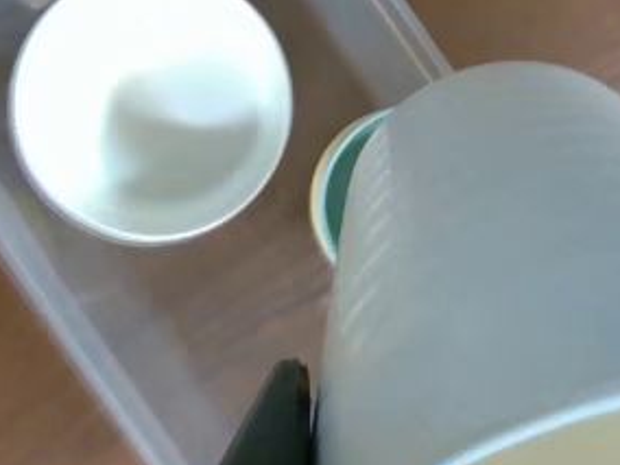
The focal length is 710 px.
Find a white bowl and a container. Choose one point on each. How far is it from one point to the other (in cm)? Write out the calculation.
White bowl: pixel (149, 75), depth ~ 35.4 cm
Container: pixel (175, 319), depth ~ 37.3 cm
Offset across the image ~ 12.7 cm
Depth offset = 37.3 - 35.4 = 1.9 cm
Distance = sqrt(offset across the image**2 + depth offset**2) = sqrt(12.7**2 + 1.9**2) = 12.8 cm
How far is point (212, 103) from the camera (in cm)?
35.7
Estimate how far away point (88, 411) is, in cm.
36.7
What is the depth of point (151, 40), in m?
0.350
